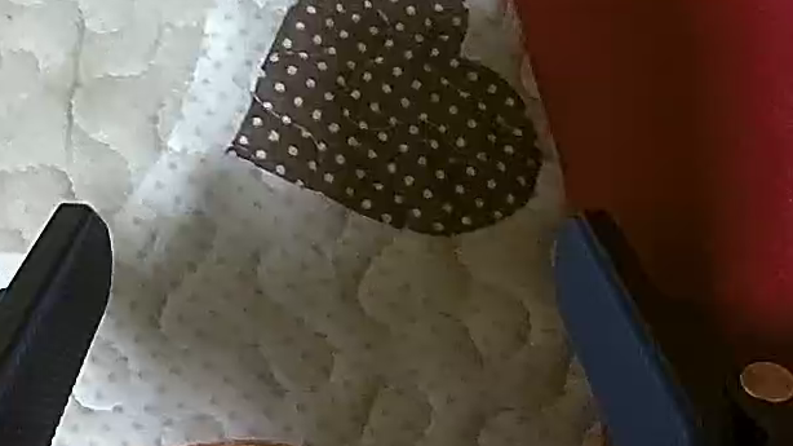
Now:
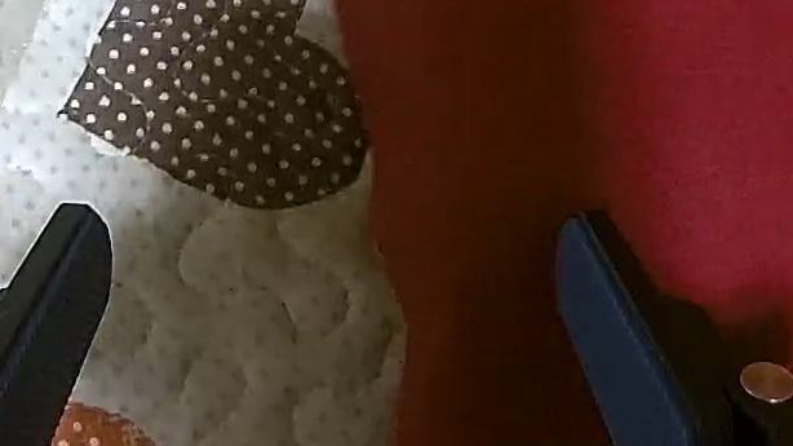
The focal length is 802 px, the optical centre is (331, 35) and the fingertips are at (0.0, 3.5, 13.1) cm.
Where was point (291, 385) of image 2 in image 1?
[477, 411]
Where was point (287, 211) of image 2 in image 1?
[465, 236]
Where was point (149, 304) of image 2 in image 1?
[331, 337]
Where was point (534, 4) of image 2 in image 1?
[695, 6]
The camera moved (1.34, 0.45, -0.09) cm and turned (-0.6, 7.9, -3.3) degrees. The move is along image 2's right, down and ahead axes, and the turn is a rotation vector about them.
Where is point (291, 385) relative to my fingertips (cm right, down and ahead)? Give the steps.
Match in image 1: (477, 411)
Lens distortion: too large to triangulate
Estimated depth: about 16.3 cm
Right of the camera: about -0.9 cm
Down from the camera: about 7.6 cm
Offset = (right, down, depth) - fingertips = (-0.9, 7.6, 16.3) - (0.0, 3.5, 13.1) = (-0.9, 4.1, 3.2) cm
Between the fingers? no
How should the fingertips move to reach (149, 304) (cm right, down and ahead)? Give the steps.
Match in image 1: (331, 337)
Lens distortion: too large to triangulate
Estimated depth: about 16.8 cm
Right of the camera: about -4.0 cm
Down from the camera: about 6.0 cm
Offset = (right, down, depth) - fingertips = (-4.0, 6.0, 16.8) - (0.0, 3.5, 13.1) = (-4.0, 2.5, 3.7) cm
Between the fingers? no
